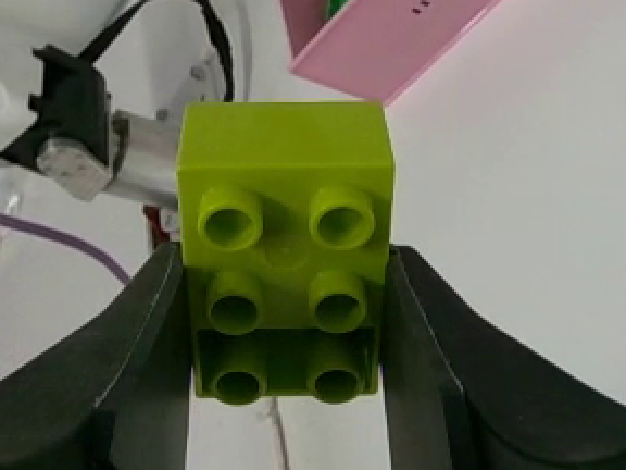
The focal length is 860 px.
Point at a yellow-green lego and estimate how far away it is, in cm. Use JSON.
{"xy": [285, 183], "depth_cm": 12.1}
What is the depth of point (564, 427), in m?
0.07
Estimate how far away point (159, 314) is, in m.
0.11
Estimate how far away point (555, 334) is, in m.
0.39
